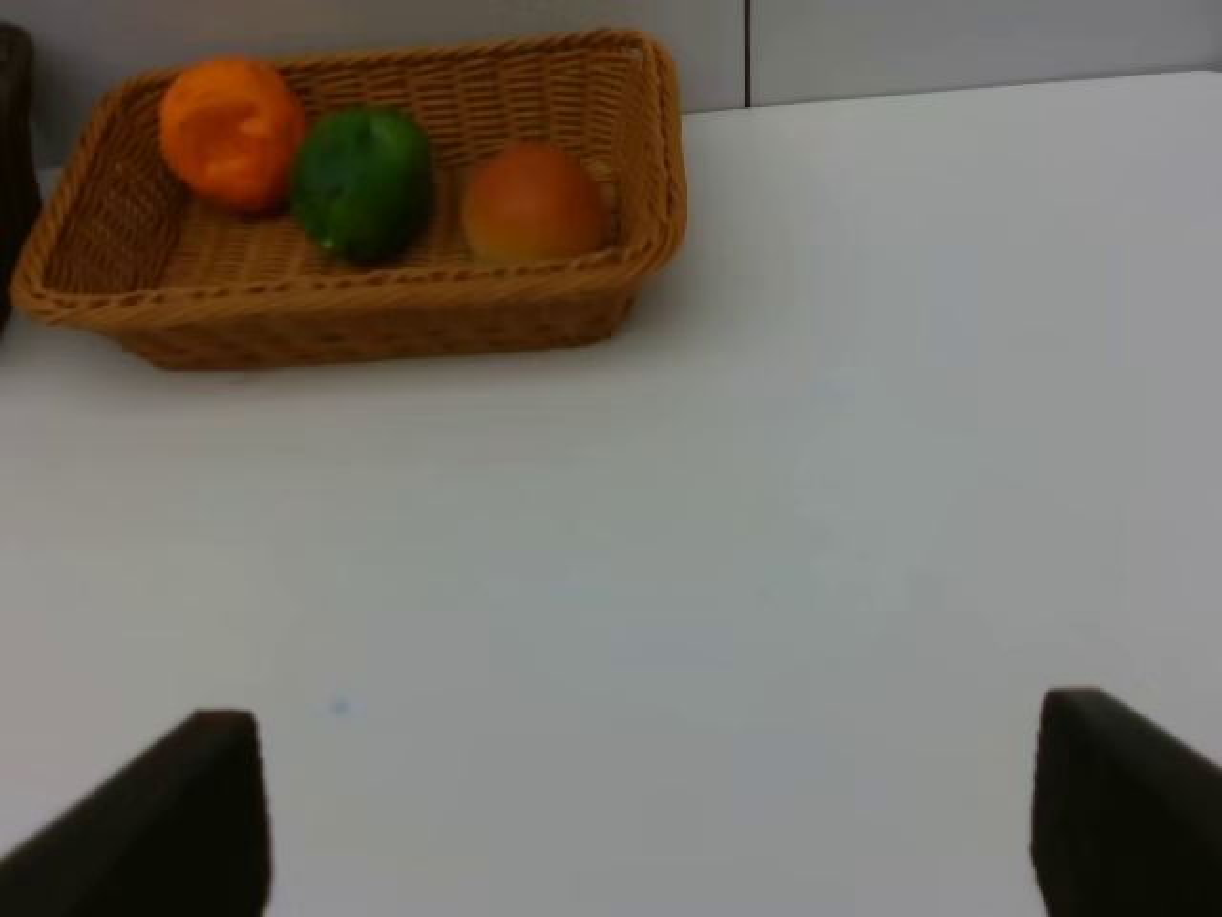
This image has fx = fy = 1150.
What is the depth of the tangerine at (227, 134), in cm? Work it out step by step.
Real size ≈ 6.9 cm
Endpoints: (207, 197), (251, 62)
Apparent size = sqrt((251 - 207)^2 + (197 - 62)^2) = 142 px
Distance = focal length * real size / apparent size = 1150 * 6.9 / 142 = 55.9 cm
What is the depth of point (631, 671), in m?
0.42
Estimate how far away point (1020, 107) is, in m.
0.62
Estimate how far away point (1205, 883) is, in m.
0.09
